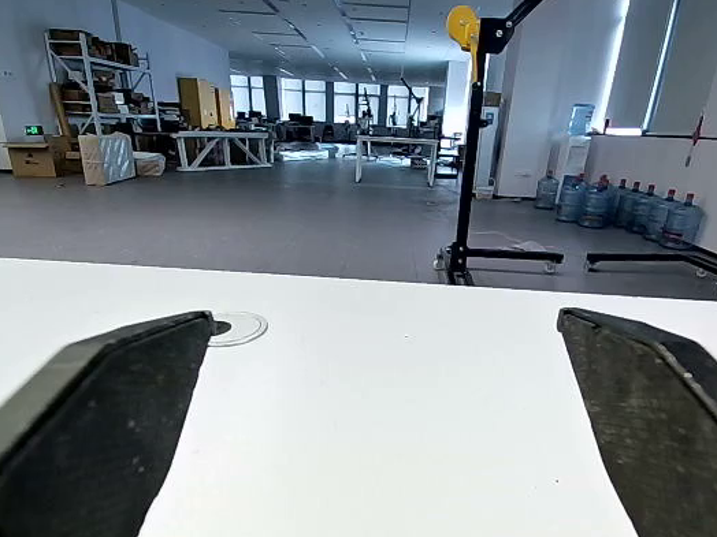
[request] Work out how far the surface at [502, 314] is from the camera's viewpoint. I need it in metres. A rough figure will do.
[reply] 0.38 m
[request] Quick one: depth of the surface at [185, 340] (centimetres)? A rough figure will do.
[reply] 9 cm
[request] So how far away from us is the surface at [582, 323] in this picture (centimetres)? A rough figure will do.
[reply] 9 cm
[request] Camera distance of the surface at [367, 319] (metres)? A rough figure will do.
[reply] 0.36 m
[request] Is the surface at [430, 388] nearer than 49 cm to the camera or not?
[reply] yes
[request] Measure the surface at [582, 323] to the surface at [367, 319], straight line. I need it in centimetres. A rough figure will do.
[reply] 28 cm
